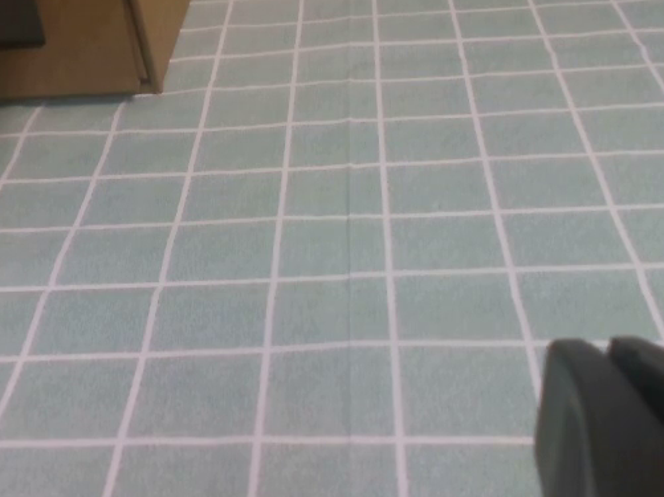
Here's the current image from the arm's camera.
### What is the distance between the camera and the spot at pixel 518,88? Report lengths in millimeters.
445

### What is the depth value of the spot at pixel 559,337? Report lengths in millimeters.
305

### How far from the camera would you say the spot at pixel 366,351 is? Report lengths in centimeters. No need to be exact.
30

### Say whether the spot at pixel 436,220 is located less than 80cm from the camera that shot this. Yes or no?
yes

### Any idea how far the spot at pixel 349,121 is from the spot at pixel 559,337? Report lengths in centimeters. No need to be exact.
18

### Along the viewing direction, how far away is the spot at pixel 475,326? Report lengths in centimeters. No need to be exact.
31

